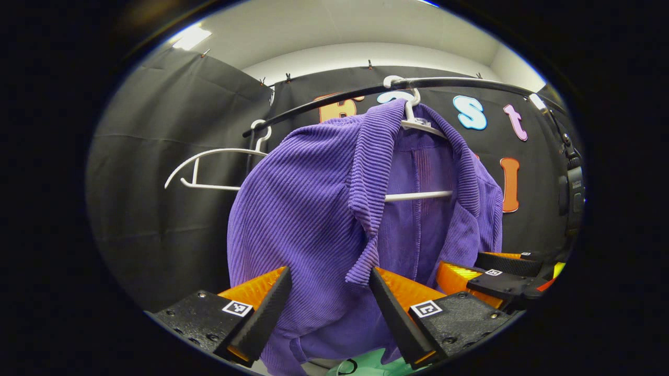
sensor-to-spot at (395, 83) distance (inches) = 7
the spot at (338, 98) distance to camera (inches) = 9
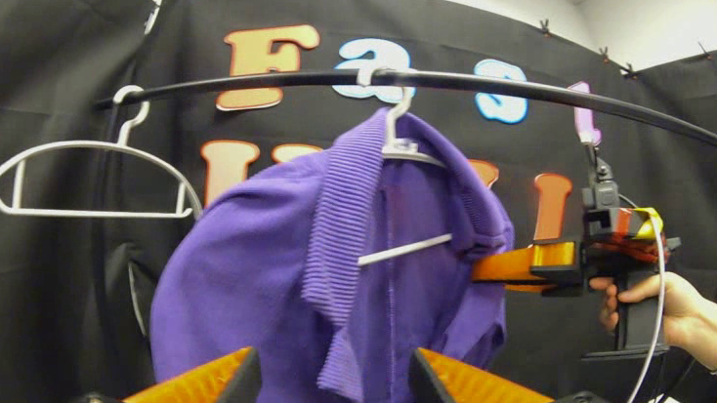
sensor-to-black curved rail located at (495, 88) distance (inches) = 9
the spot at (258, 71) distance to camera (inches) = 30
